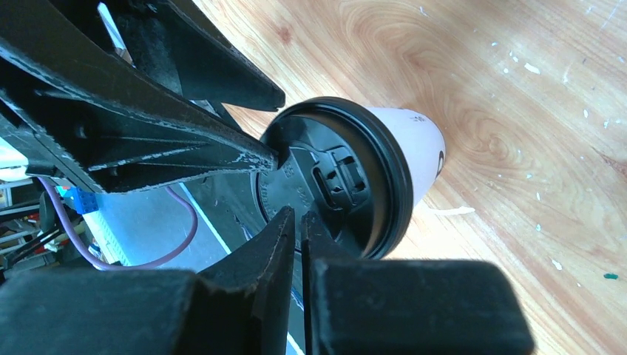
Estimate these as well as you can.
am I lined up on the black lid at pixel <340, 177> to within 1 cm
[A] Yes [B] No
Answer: [B] No
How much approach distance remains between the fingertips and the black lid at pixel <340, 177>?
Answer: 5 mm.
